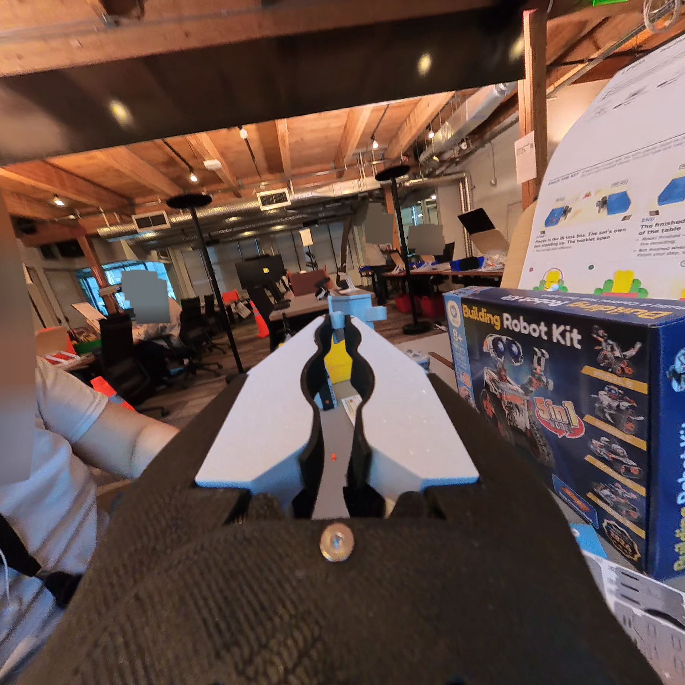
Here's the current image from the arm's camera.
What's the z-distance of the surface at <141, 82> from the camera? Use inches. approx. 95.0 in
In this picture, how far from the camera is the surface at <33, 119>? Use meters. approx. 2.386 m
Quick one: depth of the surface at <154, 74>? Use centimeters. approx. 240.8 cm
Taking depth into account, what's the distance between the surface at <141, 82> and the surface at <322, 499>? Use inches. approx. 139.5 in
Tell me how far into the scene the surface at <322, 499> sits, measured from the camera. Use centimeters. approx. 40.2 cm
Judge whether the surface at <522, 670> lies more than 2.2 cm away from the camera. yes
